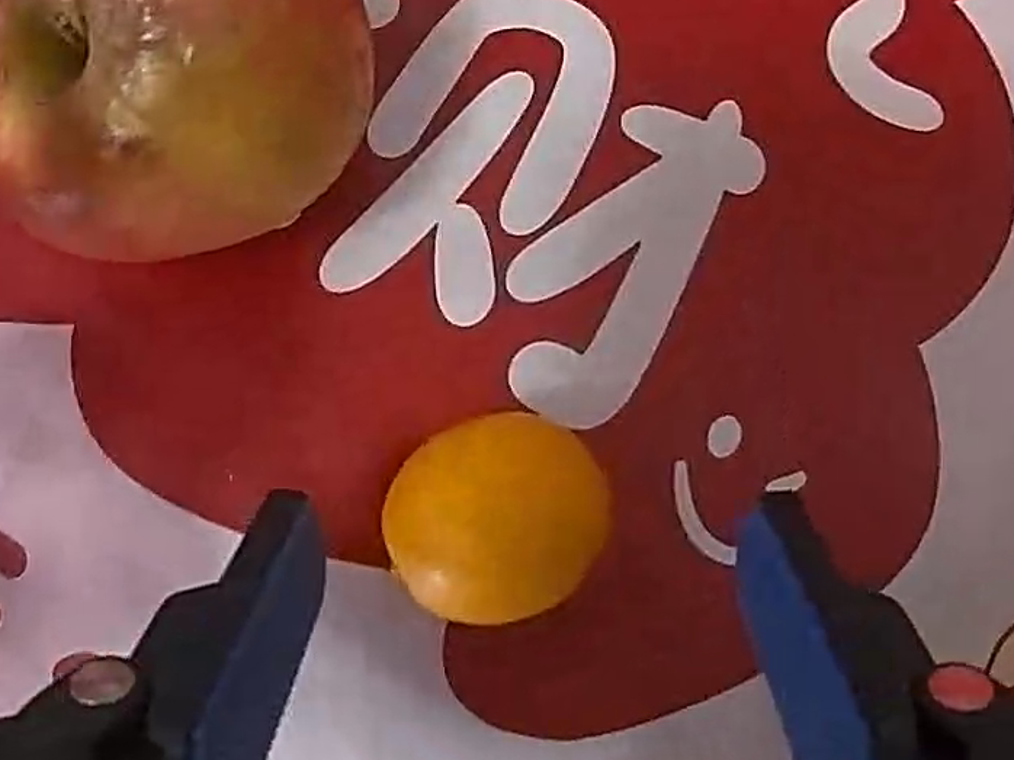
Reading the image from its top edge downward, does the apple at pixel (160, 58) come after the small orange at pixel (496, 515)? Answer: No.
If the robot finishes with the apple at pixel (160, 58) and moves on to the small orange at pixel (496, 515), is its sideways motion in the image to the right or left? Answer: Right.
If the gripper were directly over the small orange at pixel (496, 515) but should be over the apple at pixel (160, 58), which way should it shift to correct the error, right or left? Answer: Left.
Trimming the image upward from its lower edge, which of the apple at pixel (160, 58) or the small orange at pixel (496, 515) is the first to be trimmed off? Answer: The small orange.
